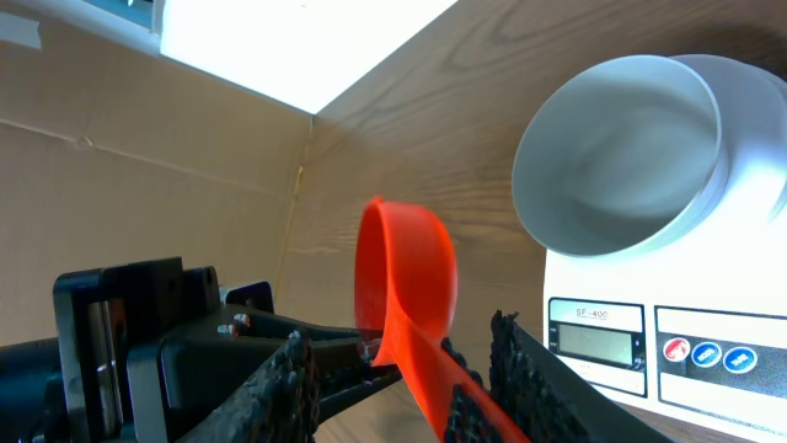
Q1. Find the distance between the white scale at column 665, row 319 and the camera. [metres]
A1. Approximately 0.234 metres.

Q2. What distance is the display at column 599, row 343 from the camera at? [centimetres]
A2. Approximately 26.5 centimetres.

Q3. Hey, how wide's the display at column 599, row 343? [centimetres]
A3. Approximately 2.0 centimetres.

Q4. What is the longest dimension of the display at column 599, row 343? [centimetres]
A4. Approximately 4.7 centimetres.

